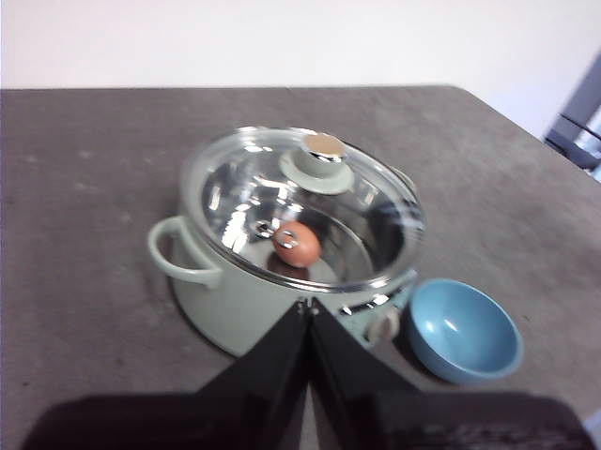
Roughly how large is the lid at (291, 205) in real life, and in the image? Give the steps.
True size ~ 23.4 cm
Endpoints: (183, 178), (419, 238)
Size in pixels = sqrt((419 - 183)**2 + (238 - 178)**2) = 244 px
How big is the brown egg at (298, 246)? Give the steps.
True size ~ 5.2 cm
Endpoints: (279, 227), (314, 262)
Size in pixels = sqrt((314 - 279)**2 + (262 - 227)**2) = 49 px
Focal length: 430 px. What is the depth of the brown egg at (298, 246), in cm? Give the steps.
Distance = focal length * true size / size in pixels = 430 * 5.2 / 49 = 45.6 cm
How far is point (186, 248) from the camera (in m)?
0.358
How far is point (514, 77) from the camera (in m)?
1.264
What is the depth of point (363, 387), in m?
0.080
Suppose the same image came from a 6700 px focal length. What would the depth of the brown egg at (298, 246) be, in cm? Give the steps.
Distance = focal length * true size / size in pixels = 6700 * 5.2 / 49 = 711.0 cm
